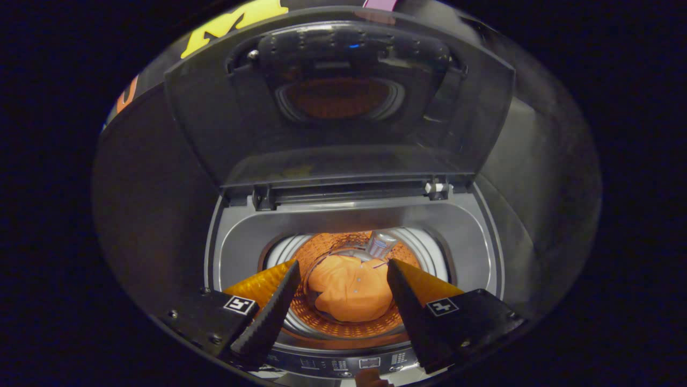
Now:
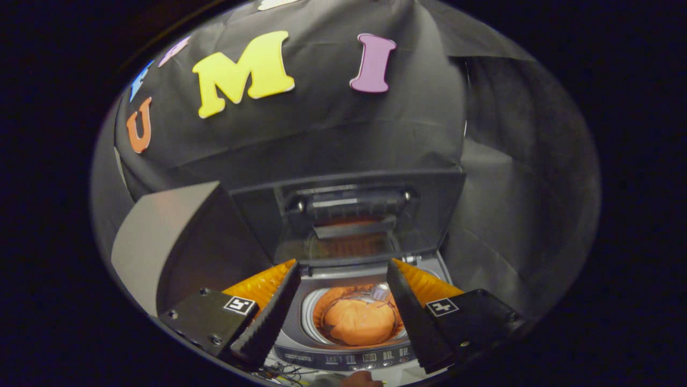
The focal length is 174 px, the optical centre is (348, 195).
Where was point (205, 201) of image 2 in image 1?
moved
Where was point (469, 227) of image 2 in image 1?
[484, 171]
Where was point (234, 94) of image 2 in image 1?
out of view
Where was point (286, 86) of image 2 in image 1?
out of view
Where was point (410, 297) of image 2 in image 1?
on the gripper
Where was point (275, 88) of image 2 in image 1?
out of view
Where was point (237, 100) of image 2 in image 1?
out of view
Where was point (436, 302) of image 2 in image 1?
on the gripper
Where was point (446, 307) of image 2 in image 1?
on the gripper
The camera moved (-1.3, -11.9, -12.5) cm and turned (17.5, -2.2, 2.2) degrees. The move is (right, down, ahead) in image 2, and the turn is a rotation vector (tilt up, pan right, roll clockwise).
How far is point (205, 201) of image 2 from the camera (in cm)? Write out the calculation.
In image 1: it moved, so can't triangulate
Depth ≈ 21.6 cm
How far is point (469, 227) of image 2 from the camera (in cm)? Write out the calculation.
In image 1: (484, 171)
Lens distortion: too large to triangulate
Depth ≈ 54.9 cm
